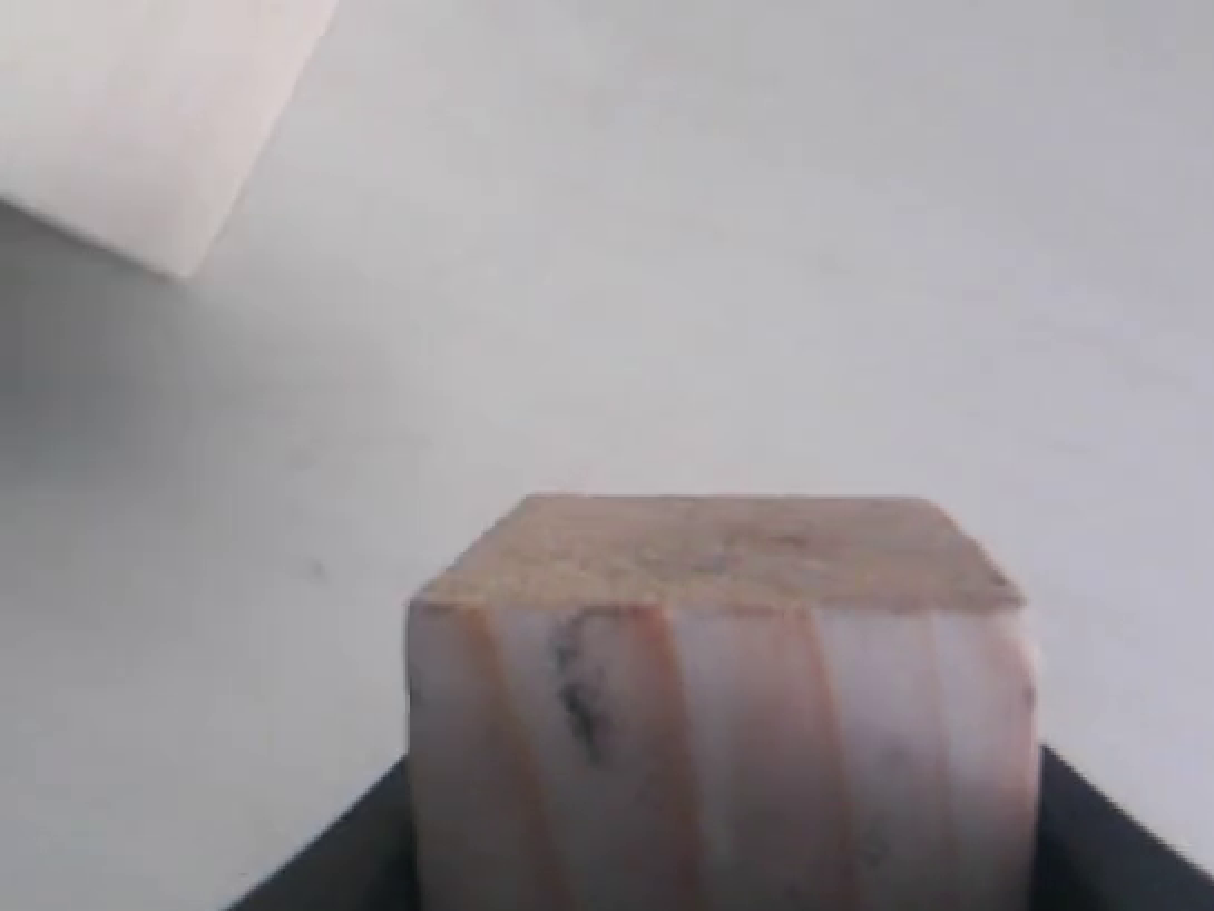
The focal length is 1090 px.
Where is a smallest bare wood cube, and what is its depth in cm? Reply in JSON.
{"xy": [725, 756], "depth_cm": 8.0}
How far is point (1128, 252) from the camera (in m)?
0.215
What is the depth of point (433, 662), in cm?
7.8
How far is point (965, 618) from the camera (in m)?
0.079
